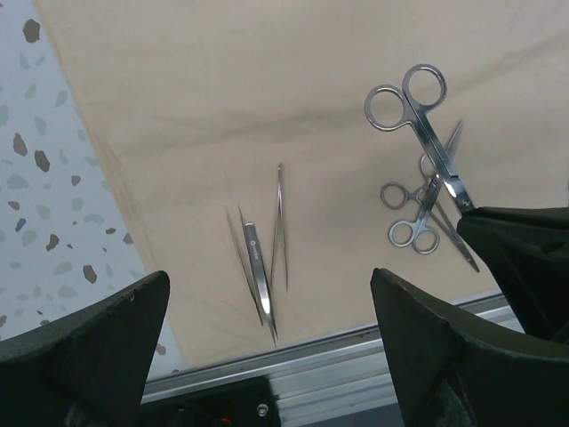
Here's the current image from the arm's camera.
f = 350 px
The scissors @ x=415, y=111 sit 21cm from the camera.
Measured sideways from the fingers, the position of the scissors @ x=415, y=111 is 8cm to the right.
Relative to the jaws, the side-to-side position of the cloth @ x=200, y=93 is 7cm to the left.
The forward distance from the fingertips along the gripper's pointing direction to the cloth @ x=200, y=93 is 21cm.
